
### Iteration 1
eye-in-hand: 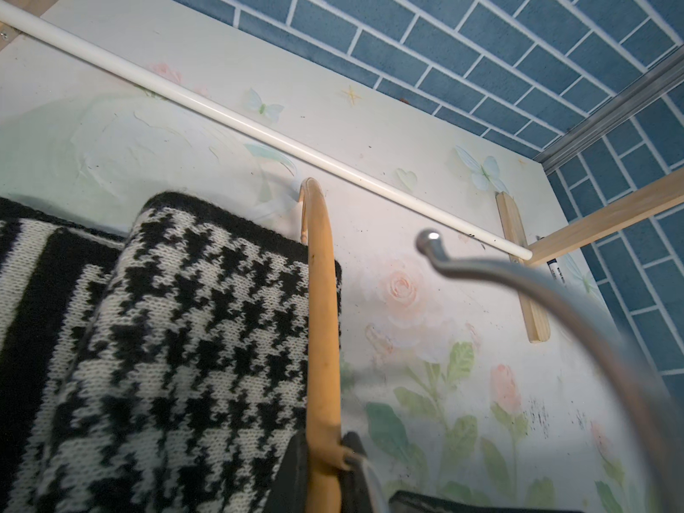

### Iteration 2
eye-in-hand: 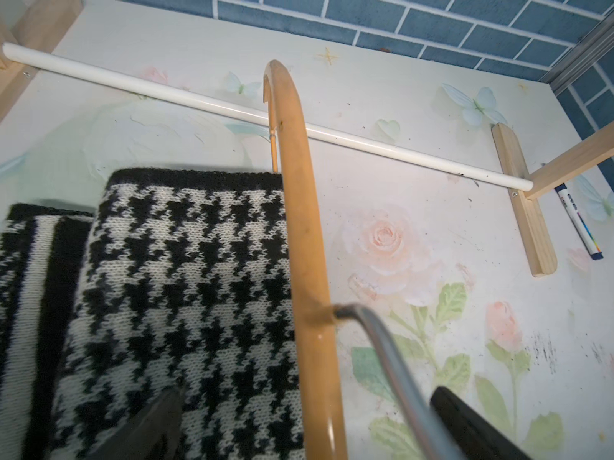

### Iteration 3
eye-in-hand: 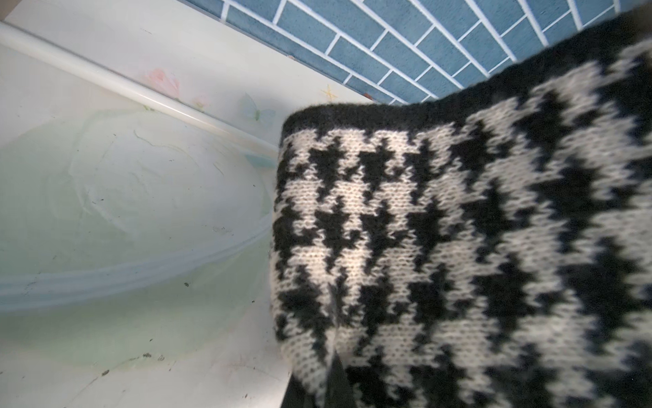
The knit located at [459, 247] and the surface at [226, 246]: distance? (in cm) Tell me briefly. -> That's roughly 18.1 cm.
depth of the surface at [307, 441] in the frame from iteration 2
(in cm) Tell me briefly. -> Estimated at 6.5 cm.
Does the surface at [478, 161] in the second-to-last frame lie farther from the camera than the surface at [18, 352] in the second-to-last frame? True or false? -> true
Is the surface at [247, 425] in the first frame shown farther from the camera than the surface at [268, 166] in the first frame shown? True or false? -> false
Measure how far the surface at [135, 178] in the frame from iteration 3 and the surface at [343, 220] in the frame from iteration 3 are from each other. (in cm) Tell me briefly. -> About 17.9 cm, straight-line.
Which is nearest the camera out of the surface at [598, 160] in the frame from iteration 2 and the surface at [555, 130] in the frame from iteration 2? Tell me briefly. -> The surface at [598, 160] in the frame from iteration 2 sits closer.
